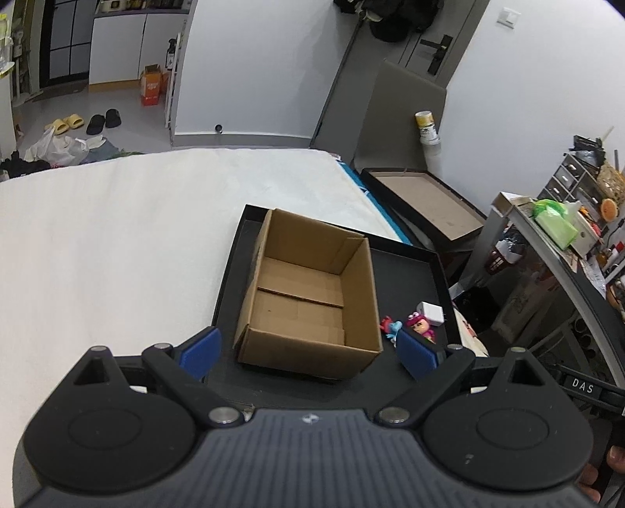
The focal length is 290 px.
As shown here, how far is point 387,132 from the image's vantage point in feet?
3.10

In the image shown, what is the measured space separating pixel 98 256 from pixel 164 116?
1751 millimetres

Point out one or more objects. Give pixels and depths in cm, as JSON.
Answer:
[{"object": "black tray", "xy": [406, 274], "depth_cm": 57.5}, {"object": "flat shallow box", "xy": [426, 203], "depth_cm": 89.2}, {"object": "white charger", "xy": [430, 313], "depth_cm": 49.7}, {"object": "empty cardboard box", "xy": [309, 297], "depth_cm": 44.8}]

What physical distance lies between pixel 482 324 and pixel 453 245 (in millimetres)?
356

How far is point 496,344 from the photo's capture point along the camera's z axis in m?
0.89

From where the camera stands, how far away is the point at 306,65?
1.43m

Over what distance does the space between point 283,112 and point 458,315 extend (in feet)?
5.19

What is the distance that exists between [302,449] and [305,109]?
1919 millimetres

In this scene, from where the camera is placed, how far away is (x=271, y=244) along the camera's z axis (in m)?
0.45

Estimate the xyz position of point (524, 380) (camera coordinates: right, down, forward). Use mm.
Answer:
(72, 40, 72)

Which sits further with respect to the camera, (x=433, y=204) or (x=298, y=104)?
(x=298, y=104)

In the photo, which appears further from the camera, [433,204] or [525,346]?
[433,204]

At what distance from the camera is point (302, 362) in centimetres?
32.1

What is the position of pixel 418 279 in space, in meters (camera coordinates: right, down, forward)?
(0.227, 0.039, 0.575)

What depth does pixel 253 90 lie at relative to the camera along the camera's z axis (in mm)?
1445

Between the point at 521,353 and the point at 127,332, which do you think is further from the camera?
the point at 127,332

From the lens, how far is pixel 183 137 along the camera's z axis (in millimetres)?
1479

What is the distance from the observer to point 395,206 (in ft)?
2.60
